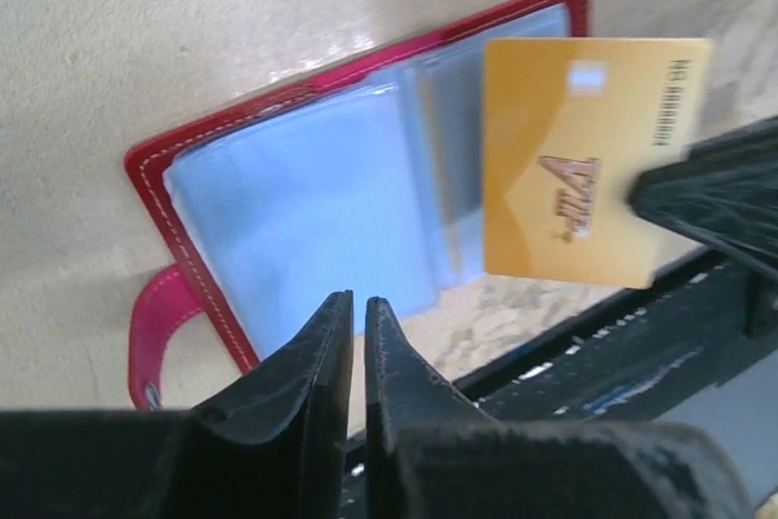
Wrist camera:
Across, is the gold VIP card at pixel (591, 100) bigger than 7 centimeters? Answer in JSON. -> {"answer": false}
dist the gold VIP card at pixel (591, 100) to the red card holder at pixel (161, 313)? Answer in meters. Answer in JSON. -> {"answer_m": 0.144}
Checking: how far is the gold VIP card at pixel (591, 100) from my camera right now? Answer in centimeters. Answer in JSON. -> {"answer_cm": 14.8}
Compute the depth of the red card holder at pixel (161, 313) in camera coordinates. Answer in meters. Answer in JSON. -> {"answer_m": 0.176}
